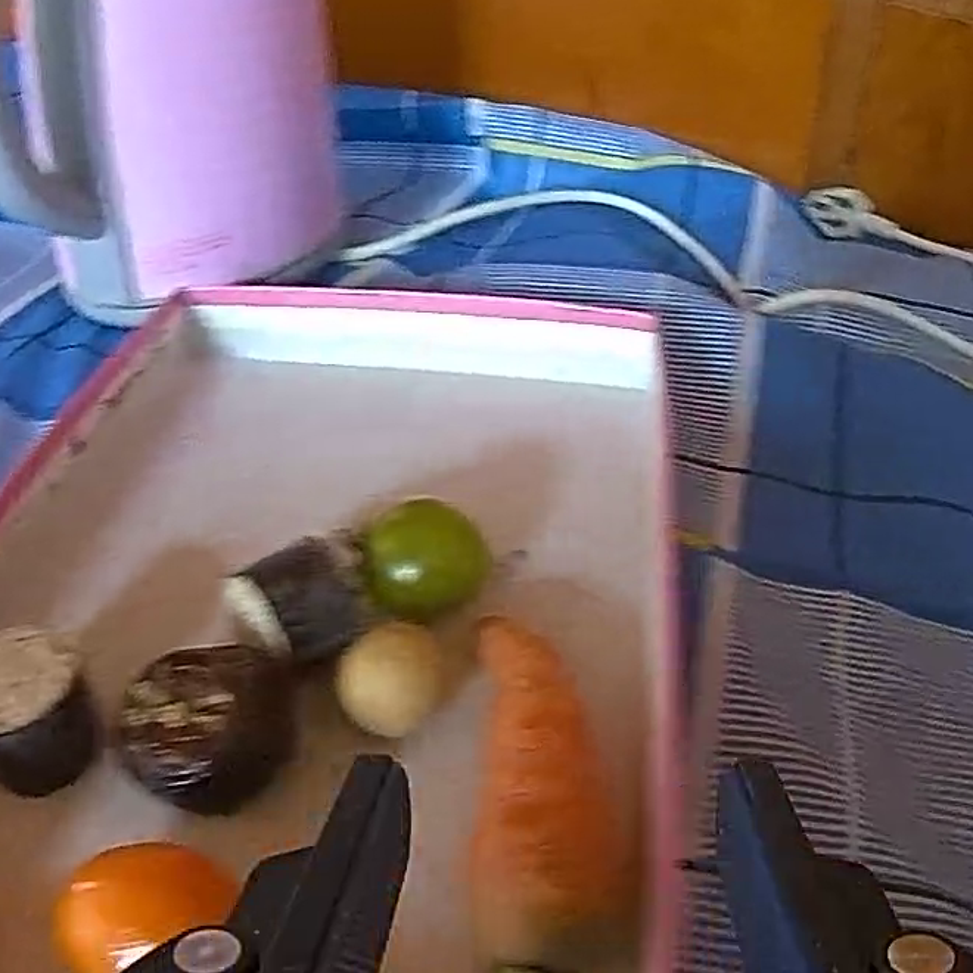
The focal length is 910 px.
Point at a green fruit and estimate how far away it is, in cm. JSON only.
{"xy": [422, 555], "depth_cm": 22.4}
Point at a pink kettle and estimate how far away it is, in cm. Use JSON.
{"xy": [177, 136], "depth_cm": 31.0}
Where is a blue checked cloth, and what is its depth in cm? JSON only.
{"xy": [841, 541], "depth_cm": 28.6}
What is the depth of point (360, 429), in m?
0.303
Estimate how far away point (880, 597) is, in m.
0.268
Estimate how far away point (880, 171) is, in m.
0.485
